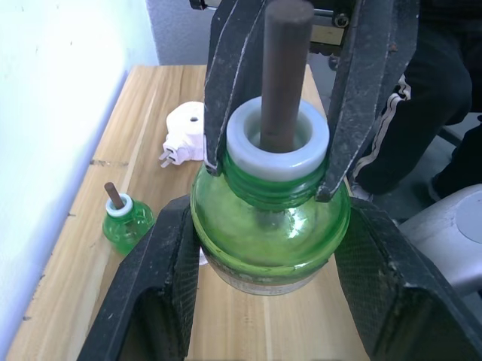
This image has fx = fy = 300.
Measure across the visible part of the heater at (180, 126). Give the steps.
Actual span: about 6.8 cm
Opposite edges: (180, 105), (182, 163)
Apparent span = sqrt((182 - 180)^2 + (163 - 105)^2) = 58 px
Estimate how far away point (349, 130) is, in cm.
6.7
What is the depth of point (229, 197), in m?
0.070
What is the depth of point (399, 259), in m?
0.061
